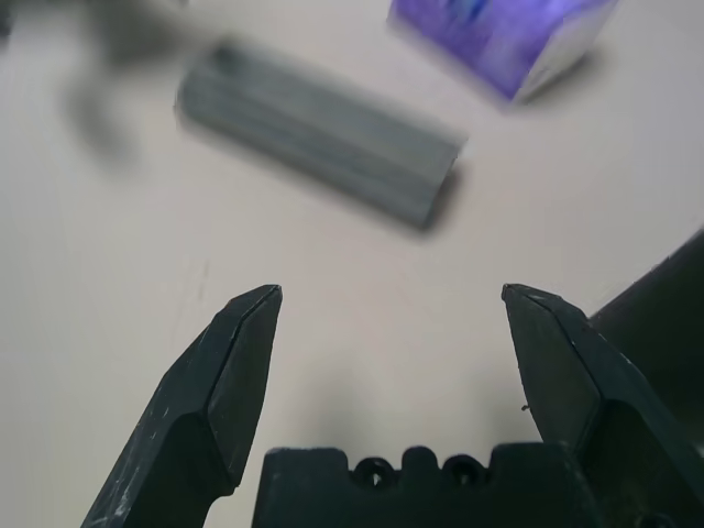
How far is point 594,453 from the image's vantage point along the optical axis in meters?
0.082

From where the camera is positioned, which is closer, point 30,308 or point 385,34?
point 30,308

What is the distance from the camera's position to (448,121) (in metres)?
0.283

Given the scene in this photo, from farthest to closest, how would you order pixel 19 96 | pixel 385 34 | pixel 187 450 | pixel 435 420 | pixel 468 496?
pixel 385 34 → pixel 19 96 → pixel 435 420 → pixel 187 450 → pixel 468 496

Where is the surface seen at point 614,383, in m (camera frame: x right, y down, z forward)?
(0.049, 0.022, 0.080)

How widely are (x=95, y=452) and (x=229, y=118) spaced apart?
17.4cm

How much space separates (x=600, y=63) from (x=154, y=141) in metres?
0.329

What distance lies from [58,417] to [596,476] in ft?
0.623

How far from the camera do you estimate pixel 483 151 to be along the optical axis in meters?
0.274

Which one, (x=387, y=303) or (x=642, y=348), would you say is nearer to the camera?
(x=642, y=348)

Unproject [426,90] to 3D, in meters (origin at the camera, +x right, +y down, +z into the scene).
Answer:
(0.054, -0.118, 0.296)

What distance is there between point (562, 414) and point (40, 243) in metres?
0.232

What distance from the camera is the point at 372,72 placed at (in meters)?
0.300

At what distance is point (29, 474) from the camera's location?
0.165 meters

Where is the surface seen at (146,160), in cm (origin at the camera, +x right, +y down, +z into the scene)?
(-11.2, -5.8, 24.2)

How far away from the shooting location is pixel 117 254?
213mm

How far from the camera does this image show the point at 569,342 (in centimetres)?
9.0

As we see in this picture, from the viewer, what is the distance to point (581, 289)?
9.15 inches

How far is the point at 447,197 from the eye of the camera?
253 mm

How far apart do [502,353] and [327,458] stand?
6.61 inches

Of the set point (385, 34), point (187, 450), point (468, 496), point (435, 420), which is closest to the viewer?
point (468, 496)

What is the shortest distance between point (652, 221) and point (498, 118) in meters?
0.114

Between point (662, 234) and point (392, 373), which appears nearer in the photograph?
point (392, 373)
